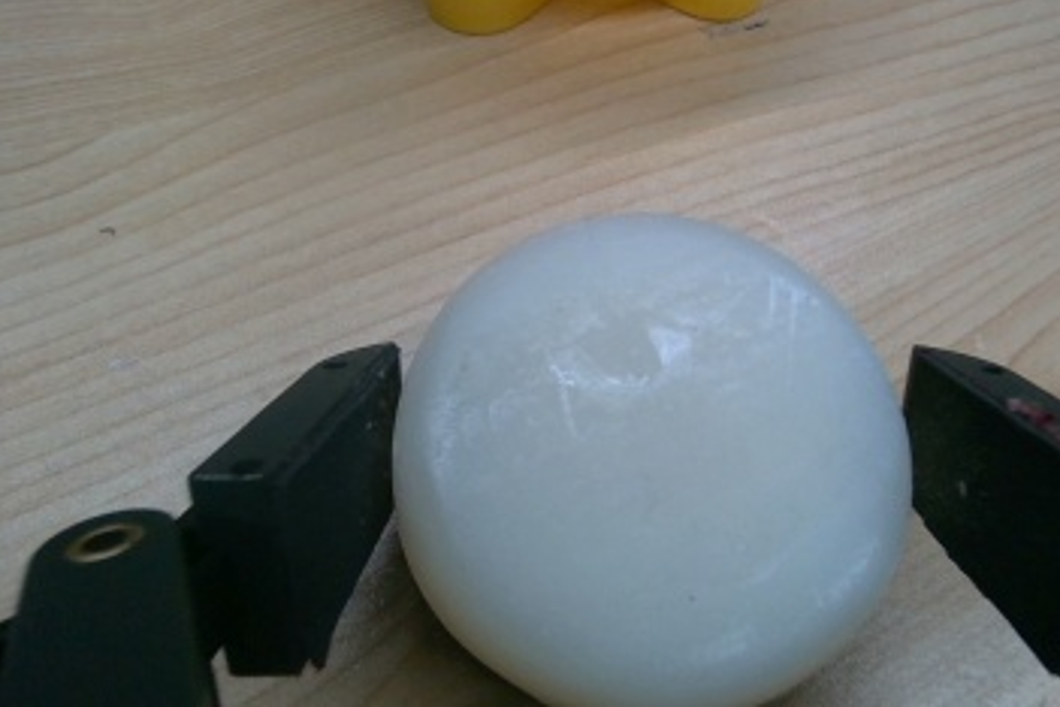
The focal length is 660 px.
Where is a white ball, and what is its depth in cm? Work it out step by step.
Pixel: (653, 442)
Opposite edges: (397, 460), (907, 460)
Span in the image = 907 - 397 = 510 px
True span: about 6.1 cm
Depth = focal length * true span / span in the image = 660 * 6.1 / 510 = 7.9 cm
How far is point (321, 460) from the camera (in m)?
0.069
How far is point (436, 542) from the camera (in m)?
0.073
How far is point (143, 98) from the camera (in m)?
0.143
